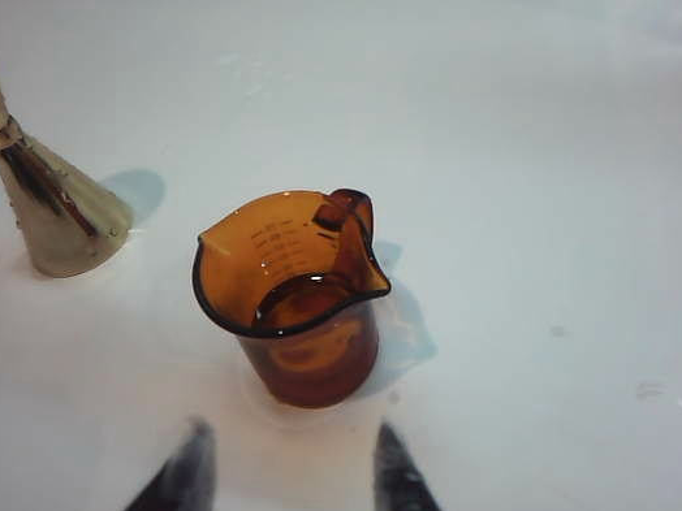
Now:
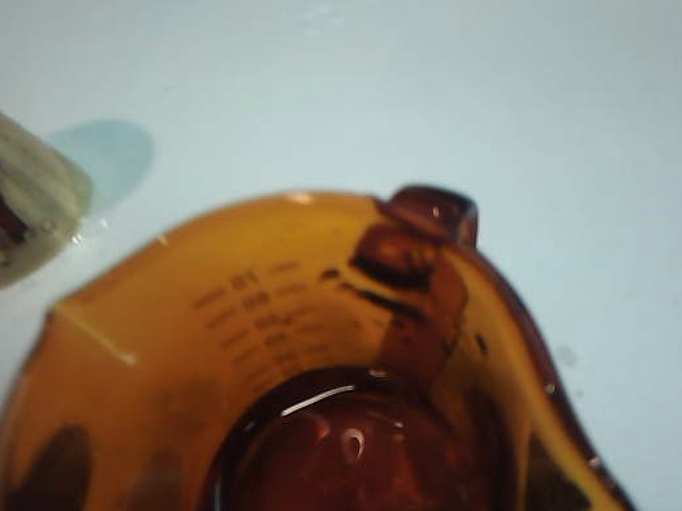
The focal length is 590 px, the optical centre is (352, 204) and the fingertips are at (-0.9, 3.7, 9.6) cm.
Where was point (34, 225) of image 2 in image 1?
[106, 233]
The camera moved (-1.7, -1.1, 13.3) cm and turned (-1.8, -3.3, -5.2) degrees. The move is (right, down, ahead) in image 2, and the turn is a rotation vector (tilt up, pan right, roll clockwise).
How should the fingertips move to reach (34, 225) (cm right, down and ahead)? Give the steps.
In image 1: (106, 233)
Lens distortion: small
With the camera's turn undone = (106, 233) rotated by (1.8, 3.3, 5.2) degrees = (144, 194)
Parallax in x = 144 - 34 = 110 px
Pixels from centre = 144 - 352 = -208 px
Depth = (focal length × move right - pixels from centre × move ahead) / parallax = (590 × (-1.7) - (-208) × 13.3) / 110 = (-1003 - (-2766.4)) / 110 = 1763.4 / 110 = 16.0 cm
Right of the camera = (x - centre x) × depth / focal length = (34 - 352) × 16.0 / 590 = -8.6 cm
Down from the camera = (y - centre y) × depth / focal length = (225 - 204) × 16.0 / 590 = 0.6 cm
Offset = (right, down, depth) - fingertips = (-8.6, 0.6, 16.0) - (-0.9, 3.7, 9.6) = (-7.7, -3.1, 6.4) cm
Between the fingers? no
